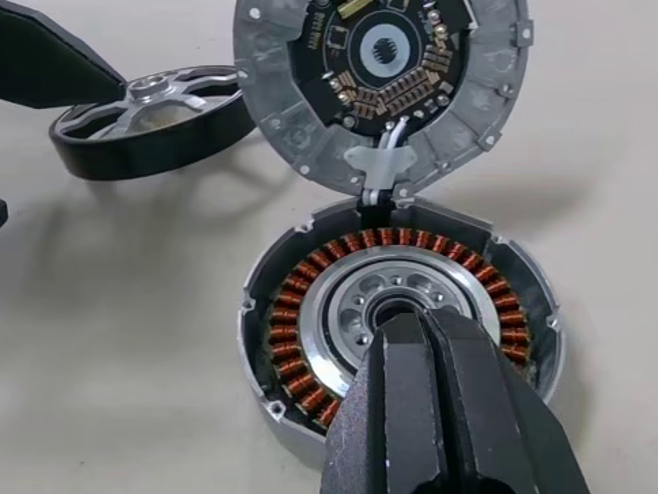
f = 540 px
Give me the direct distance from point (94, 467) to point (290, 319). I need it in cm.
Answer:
They're about 6.8 centimeters apart.
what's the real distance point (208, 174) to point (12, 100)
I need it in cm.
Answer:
I get 7.5 centimeters.
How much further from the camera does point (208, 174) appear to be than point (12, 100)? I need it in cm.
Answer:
Depth difference is 5.3 centimeters.
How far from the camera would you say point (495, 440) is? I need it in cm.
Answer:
Looks like 6.3 centimeters.
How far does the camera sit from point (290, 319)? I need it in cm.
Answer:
Maybe 15.8 centimeters.
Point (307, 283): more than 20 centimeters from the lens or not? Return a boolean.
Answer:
False
